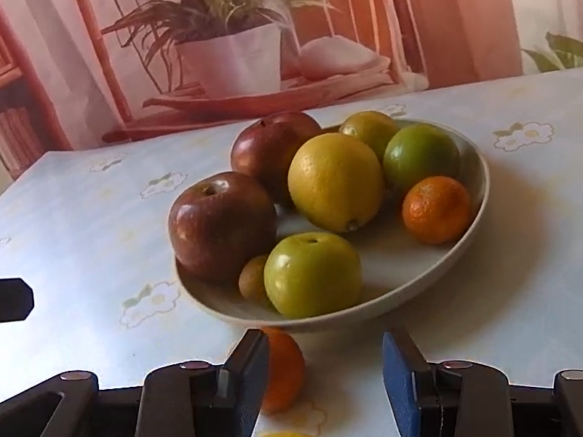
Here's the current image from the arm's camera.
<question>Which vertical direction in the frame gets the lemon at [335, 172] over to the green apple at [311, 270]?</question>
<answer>Down.</answer>
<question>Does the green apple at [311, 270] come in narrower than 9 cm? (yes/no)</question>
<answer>Yes.</answer>
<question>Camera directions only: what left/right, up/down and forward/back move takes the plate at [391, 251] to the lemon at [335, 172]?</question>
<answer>Left: 3.3 cm, up: 4.4 cm, back: 0.6 cm.</answer>
